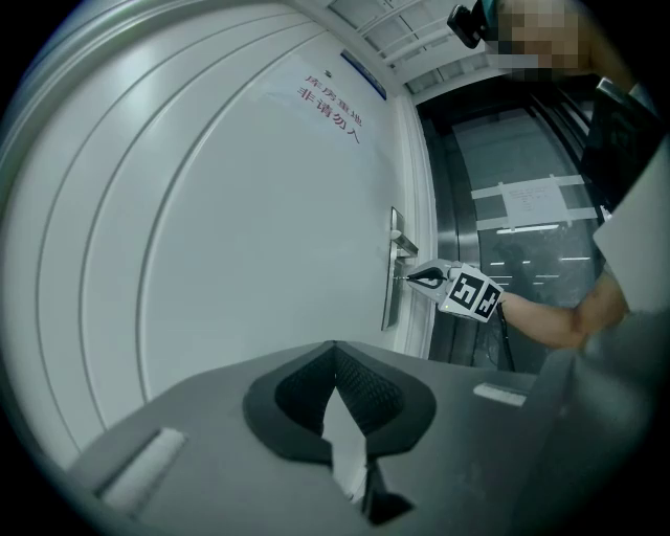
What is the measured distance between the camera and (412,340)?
39.9 centimetres

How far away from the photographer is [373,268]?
340 mm

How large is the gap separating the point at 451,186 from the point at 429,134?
1.358 ft

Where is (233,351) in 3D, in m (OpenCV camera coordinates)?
(-0.119, 0.103, 0.155)

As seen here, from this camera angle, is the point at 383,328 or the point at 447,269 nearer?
the point at 447,269

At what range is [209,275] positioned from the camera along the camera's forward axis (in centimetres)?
14.5

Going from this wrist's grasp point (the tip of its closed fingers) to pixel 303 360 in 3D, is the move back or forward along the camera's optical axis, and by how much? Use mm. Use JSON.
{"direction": "back", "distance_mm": 32}

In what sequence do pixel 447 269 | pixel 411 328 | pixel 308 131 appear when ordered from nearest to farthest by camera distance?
pixel 308 131 → pixel 447 269 → pixel 411 328

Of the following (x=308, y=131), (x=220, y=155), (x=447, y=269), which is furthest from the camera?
(x=447, y=269)

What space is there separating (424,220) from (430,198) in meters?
0.133

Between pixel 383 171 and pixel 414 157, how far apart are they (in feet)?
0.854

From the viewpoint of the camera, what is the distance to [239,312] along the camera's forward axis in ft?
0.539

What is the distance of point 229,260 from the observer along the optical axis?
161mm

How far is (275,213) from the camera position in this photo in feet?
0.653

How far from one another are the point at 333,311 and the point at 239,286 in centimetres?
15.4

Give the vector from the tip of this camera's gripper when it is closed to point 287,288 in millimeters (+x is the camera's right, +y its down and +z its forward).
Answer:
(-72, -21, 98)

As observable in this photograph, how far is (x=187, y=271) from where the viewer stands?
130 millimetres

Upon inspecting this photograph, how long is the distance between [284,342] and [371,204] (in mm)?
326

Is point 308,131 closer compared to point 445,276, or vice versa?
point 308,131

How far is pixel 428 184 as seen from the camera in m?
0.526

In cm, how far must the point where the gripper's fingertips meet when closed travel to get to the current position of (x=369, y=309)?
22.9

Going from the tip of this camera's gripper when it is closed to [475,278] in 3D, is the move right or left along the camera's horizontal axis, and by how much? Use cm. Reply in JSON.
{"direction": "right", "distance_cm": 22.9}

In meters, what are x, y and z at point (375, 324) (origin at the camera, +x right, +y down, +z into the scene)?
(0.092, 0.135, 0.340)

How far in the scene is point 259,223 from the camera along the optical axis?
0.604 ft

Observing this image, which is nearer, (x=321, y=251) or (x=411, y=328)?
(x=321, y=251)

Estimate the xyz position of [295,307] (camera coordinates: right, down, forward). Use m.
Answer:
(-0.055, 0.060, 0.214)

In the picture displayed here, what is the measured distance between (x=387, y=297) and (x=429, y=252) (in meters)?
0.235
